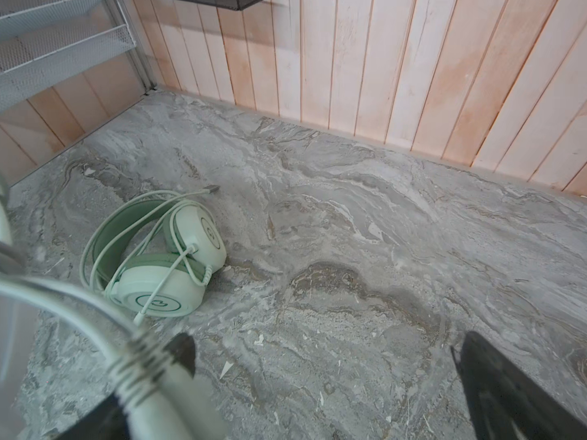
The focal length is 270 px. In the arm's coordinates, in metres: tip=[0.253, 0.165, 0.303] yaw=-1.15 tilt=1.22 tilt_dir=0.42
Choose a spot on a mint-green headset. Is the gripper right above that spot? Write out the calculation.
Mint-green headset: pixel (167, 257)
Spot straight below the gripper: (322, 429)
Error right in the picture: about -0.190 m
Error up in the picture: about 0.149 m
Picture right, in the arm's axes = (cos(yaw), sin(yaw)) = (cos(-1.15), sin(-1.15)) = (0.408, -0.913)
Picture up, in the arm's axes = (-sin(yaw), cos(yaw)) = (0.913, 0.408)
Move = error right * picture right + error up * picture up = -0.190 * (0.408, -0.913) + 0.149 * (0.913, 0.408) = (0.059, 0.234) m
Target = tip + move = (0.253, 0.165) + (0.059, 0.234) = (0.312, 0.399) m
Distance to move = sqrt(0.059^2 + 0.234^2) = 0.241 m
Lined up (within 0.02 m)? 0.241 >= 0.02, so no
